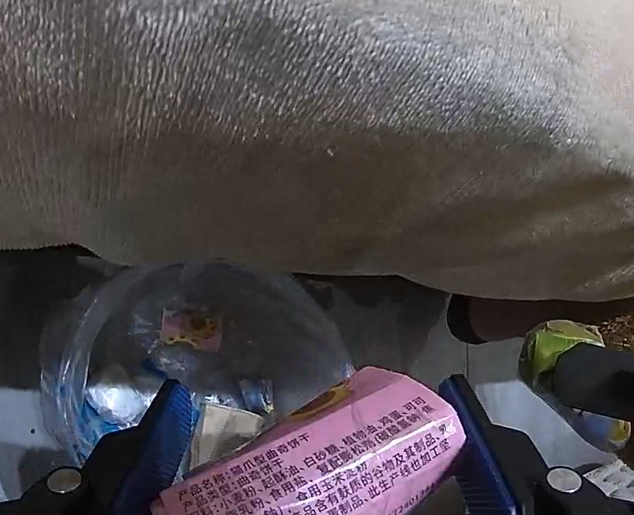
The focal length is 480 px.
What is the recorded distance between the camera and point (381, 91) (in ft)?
0.313

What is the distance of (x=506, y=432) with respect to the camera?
88 mm

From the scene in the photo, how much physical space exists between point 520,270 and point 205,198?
0.166 metres

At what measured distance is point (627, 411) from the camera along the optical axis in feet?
0.340

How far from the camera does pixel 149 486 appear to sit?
8.2 centimetres

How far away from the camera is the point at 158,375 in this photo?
446 mm

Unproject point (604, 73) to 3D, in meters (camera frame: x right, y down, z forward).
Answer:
(0.082, -0.053, 0.111)

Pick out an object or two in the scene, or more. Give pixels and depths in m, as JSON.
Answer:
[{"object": "bed", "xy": [238, 24], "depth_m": 0.077}, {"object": "pink pack", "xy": [315, 500], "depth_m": 0.079}]

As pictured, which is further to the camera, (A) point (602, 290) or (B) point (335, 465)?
(A) point (602, 290)

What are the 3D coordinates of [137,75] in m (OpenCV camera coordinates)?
(-0.033, -0.034, 0.080)

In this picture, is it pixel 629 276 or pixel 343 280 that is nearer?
pixel 629 276

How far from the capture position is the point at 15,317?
1.333 ft

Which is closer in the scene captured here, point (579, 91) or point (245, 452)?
point (245, 452)

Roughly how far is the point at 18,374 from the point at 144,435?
413mm

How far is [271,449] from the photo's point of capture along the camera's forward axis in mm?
86

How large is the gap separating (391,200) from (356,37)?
0.205 feet

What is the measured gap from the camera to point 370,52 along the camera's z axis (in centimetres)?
8.7

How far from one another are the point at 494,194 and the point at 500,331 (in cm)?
41.1
